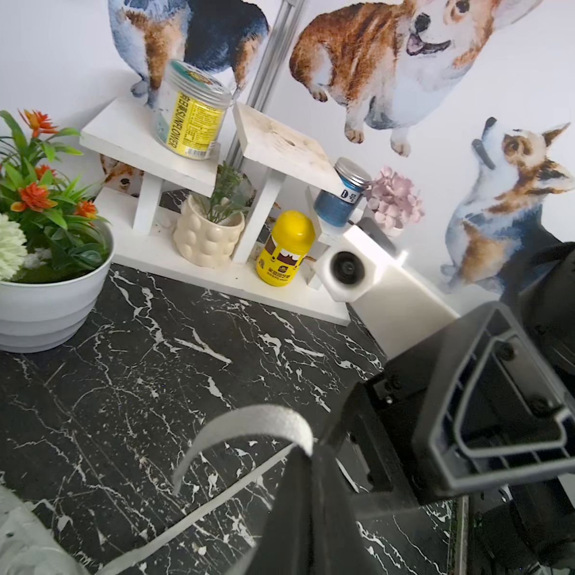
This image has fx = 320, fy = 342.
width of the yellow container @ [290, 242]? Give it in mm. 67
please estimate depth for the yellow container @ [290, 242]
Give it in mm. 530
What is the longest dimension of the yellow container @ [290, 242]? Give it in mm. 131
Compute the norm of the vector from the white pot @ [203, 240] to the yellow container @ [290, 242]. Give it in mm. 135
